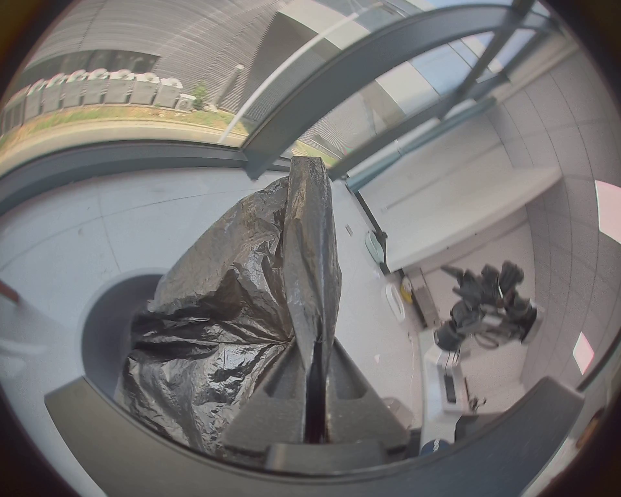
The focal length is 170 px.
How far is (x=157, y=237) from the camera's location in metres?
0.364

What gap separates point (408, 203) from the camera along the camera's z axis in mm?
2608

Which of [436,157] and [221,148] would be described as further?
[436,157]

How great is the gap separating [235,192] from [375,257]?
1.798 m

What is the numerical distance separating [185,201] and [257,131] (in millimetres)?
485

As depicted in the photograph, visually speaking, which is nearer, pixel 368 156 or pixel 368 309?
pixel 368 309

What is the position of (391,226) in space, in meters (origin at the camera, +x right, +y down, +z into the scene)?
(1.456, -0.395, 2.824)

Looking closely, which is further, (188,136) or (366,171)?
(366,171)

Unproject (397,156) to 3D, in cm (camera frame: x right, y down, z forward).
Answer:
(135.7, -143.8, 225.3)

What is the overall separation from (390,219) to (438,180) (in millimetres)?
1096

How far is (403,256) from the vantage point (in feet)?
6.932

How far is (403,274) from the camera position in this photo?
3.222 metres

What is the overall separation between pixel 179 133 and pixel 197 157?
0.117 m

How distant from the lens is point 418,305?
10.097 feet

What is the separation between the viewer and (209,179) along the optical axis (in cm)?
58.5

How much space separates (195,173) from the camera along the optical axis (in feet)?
1.772

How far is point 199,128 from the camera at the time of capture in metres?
0.474

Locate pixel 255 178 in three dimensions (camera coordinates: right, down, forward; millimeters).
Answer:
(-287, -364, 815)

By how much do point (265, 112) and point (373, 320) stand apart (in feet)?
4.949

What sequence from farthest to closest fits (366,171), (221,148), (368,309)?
(366,171), (368,309), (221,148)

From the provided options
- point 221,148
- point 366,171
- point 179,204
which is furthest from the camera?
point 366,171

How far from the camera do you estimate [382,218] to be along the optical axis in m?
2.867

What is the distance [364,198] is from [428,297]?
7.859 ft
